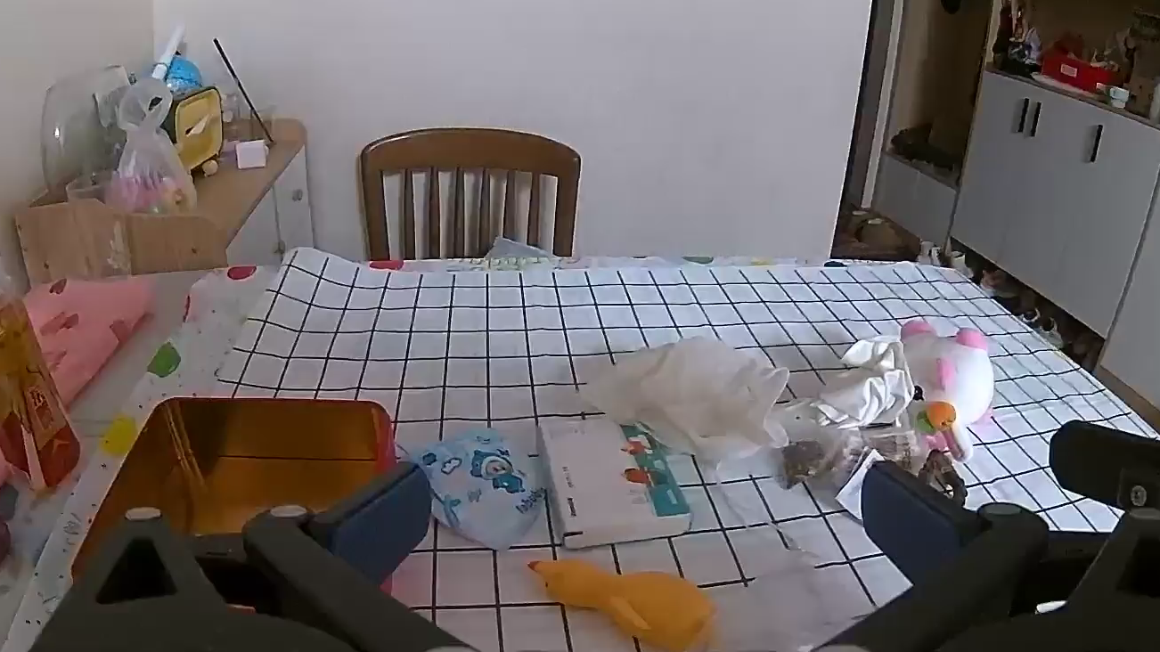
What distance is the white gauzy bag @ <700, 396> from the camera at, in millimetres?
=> approximately 483 mm
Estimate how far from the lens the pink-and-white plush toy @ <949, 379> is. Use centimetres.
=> approximately 50.7 cm
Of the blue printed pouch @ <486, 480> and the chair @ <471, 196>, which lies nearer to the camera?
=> the blue printed pouch
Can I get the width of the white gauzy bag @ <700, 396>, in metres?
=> approximately 0.086 m
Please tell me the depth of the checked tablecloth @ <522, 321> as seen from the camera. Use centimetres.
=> approximately 67.1 cm
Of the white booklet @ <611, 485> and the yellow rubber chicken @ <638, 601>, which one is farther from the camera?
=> the white booklet
